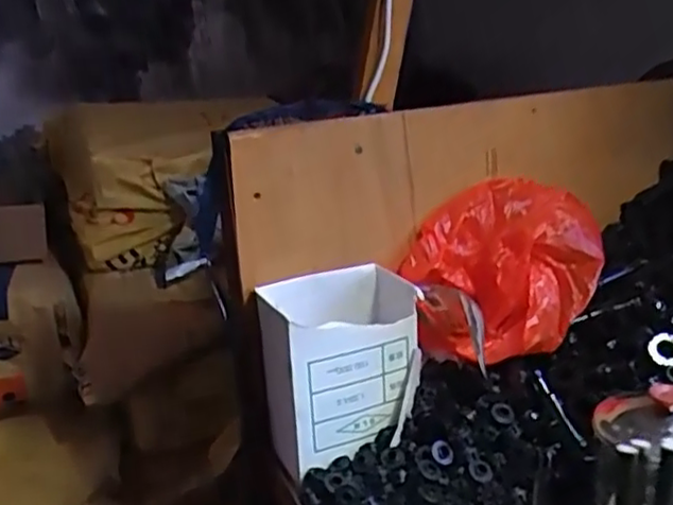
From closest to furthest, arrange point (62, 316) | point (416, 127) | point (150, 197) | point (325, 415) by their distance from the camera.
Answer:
point (325, 415) → point (416, 127) → point (62, 316) → point (150, 197)

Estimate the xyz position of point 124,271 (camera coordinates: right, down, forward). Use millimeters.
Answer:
(-323, 28, 1053)

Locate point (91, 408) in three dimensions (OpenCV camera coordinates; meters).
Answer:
(-0.347, 0.222, 0.982)

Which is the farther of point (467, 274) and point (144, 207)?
point (144, 207)

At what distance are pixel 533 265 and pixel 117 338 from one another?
0.65 meters

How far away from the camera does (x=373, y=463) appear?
55.4 centimetres

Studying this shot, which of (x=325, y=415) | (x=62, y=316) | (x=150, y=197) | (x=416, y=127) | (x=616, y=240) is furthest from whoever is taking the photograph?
(x=150, y=197)

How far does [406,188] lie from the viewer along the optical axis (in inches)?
25.51

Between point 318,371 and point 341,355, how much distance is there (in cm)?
2.2

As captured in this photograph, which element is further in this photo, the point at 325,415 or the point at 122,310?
the point at 122,310

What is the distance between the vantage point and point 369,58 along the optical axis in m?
0.62

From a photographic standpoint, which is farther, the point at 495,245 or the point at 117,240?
the point at 117,240

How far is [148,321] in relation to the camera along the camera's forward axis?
1019 millimetres

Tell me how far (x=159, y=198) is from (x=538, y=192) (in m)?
0.57

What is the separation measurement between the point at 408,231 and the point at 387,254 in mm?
29

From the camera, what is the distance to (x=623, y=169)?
76.1 centimetres

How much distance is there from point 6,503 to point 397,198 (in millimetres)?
751

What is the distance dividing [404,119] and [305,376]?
246mm

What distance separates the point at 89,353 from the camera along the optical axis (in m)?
1.00

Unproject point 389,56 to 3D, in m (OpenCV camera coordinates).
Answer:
(0.046, -0.170, 0.599)

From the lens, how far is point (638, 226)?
71.9 cm

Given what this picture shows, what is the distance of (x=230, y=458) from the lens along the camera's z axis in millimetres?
1058

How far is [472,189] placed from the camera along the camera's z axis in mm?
657
